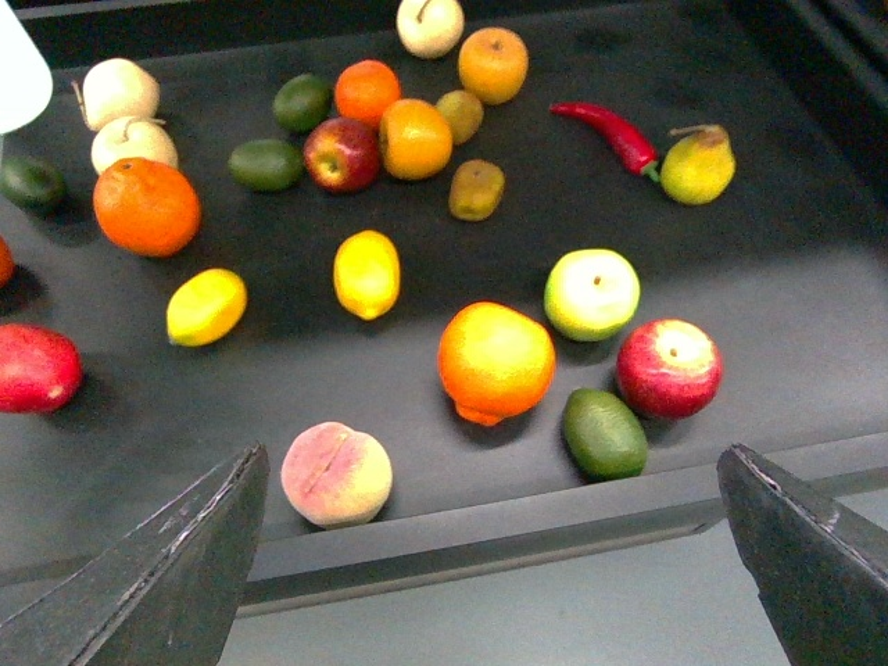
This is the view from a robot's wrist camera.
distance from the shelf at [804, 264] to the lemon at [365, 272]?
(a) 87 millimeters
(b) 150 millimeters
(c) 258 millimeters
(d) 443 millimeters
d
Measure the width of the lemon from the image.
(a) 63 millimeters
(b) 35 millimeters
a
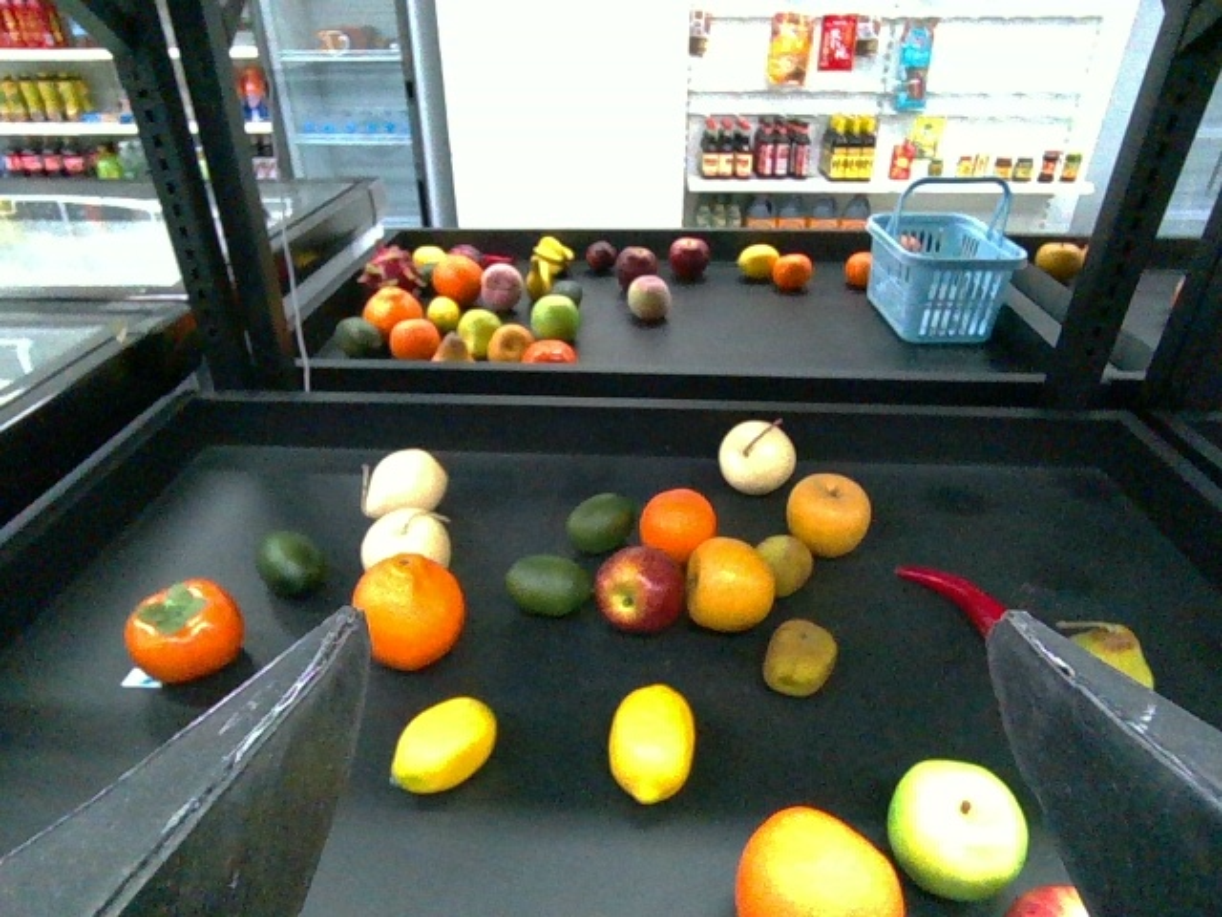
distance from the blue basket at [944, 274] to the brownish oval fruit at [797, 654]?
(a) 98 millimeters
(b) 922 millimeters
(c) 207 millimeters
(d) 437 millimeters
b
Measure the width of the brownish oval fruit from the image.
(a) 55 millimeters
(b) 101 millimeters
a
